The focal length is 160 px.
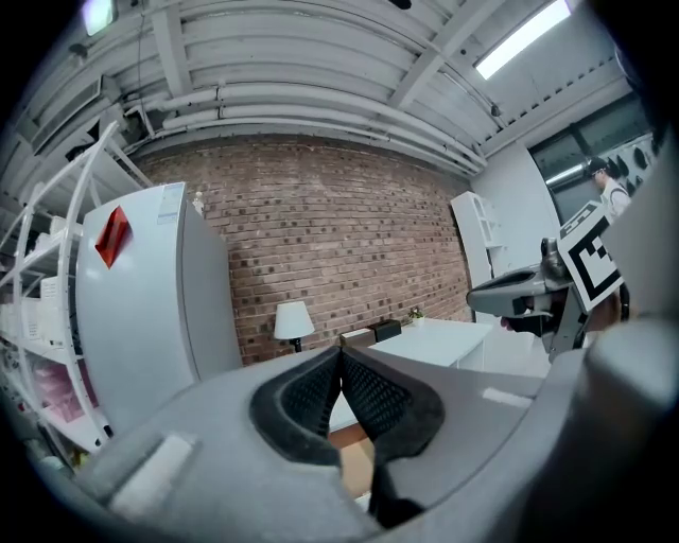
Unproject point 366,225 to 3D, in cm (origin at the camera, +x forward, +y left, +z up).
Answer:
(124.3, -21.5, 34.5)

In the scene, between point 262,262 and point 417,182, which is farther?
point 417,182

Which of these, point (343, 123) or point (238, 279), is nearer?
point (238, 279)

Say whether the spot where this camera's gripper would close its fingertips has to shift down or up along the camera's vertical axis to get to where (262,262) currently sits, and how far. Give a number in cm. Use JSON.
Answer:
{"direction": "up", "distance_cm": 9.1}

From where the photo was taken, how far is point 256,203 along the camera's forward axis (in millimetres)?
986

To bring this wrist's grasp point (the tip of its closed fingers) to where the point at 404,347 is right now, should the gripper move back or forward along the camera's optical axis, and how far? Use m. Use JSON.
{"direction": "forward", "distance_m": 0.721}

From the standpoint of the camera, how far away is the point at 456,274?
1554mm

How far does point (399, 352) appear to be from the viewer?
2.563 ft

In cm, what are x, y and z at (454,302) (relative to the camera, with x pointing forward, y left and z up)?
(147.7, -122.4, -36.6)

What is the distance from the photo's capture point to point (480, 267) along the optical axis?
1444 millimetres

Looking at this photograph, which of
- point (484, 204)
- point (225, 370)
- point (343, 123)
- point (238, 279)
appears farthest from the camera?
point (484, 204)

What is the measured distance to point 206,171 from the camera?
88.5 centimetres

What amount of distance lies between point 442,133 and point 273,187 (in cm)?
185.3

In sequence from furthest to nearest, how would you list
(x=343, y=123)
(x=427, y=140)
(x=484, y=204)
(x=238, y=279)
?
(x=484, y=204) → (x=427, y=140) → (x=343, y=123) → (x=238, y=279)

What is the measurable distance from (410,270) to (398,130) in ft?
4.532

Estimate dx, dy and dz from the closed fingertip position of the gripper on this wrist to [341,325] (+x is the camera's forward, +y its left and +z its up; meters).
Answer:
(0.941, -0.002, -0.331)

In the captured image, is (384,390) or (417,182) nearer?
(384,390)

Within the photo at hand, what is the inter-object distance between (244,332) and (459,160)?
2.981 metres

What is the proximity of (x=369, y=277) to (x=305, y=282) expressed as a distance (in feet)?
1.561

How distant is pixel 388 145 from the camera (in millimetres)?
1464

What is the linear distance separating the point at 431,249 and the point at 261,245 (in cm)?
149.4

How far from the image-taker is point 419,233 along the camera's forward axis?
1.435 meters

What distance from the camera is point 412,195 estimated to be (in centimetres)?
149.4

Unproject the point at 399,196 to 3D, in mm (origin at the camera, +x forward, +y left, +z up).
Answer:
(1426, -580, 698)

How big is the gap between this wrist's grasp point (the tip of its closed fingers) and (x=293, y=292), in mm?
929

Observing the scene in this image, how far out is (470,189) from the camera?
2093 mm

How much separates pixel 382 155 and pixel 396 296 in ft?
4.735
